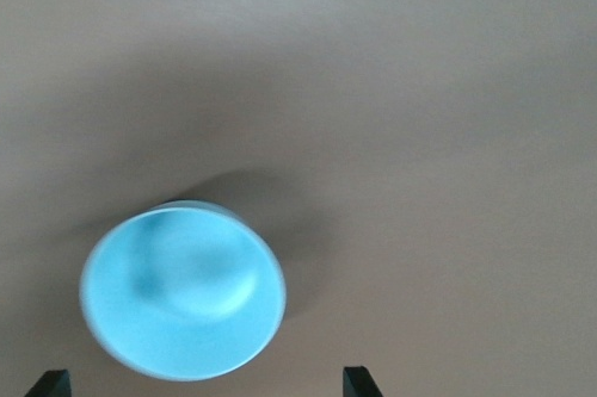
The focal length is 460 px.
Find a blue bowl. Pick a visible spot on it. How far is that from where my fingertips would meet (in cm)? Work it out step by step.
Where the fingertips would meet: at (207, 377), depth ≈ 16.4 cm
Blue bowl: at (183, 285), depth ≈ 32.0 cm
Ahead = object depth - fingertip depth = 32.0 - 16.4 = 15.6 cm
Right of the fingertips ≈ -2.7 cm
Down from the fingertips ≈ -0.7 cm
Straight-line distance = √(ahead² + right² + down²) = √(15.6² + (-2.7)² + (-0.7)²) = 15.8 cm
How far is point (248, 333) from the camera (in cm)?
29.5
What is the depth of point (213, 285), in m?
0.319
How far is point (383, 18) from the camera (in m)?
0.262
